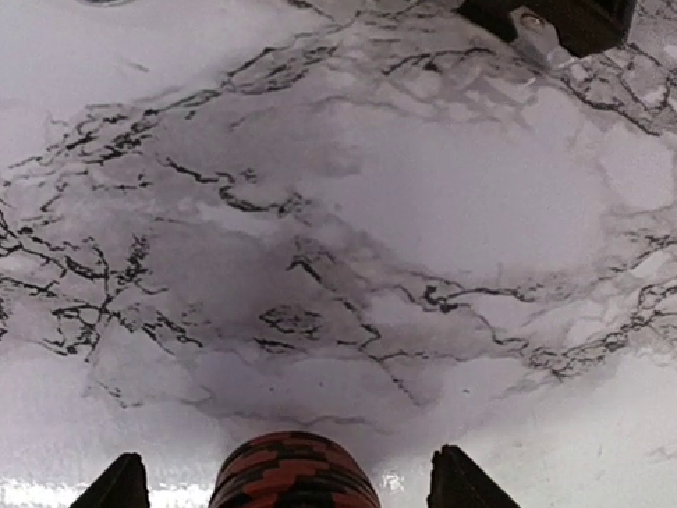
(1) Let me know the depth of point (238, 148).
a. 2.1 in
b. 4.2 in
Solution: b. 4.2 in
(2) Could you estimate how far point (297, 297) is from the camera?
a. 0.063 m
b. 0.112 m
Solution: b. 0.112 m
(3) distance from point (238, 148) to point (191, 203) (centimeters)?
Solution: 1.7 cm
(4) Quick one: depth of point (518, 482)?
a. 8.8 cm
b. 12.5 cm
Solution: b. 12.5 cm
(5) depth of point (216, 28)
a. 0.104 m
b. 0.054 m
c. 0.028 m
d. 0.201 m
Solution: a. 0.104 m
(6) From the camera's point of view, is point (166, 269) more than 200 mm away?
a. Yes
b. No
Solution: b. No
